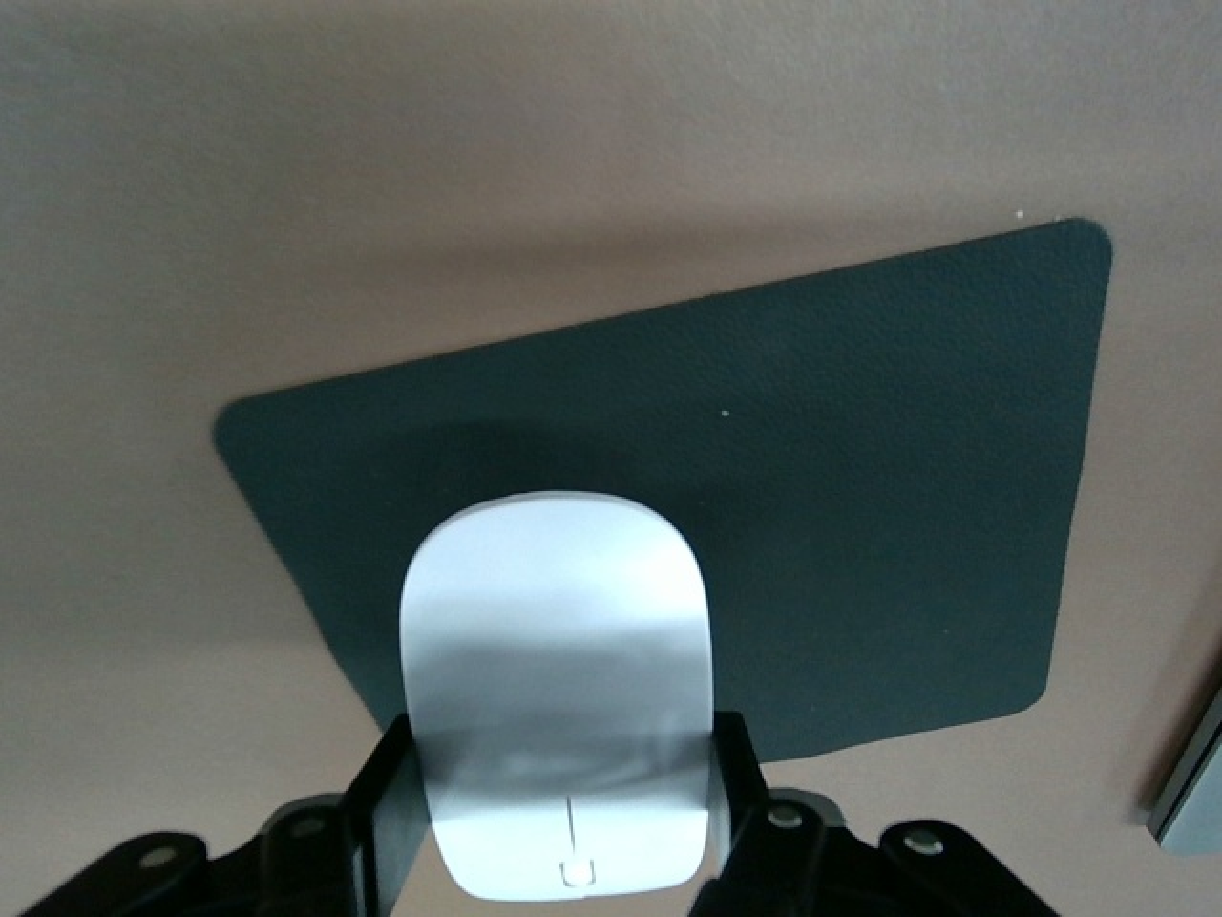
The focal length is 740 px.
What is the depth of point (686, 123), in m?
0.146
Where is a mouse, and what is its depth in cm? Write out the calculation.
Location: (558, 648)
Opposite edges: (407, 708), (710, 682)
Span in the image = sqrt((710 - 407)^2 + (708 - 682)^2) = 304 px
Real span: about 6.1 cm
Depth = focal length * real span / span in the image = 740 * 6.1 / 304 = 14.8 cm
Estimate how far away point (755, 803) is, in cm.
11.8
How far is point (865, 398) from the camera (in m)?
0.179
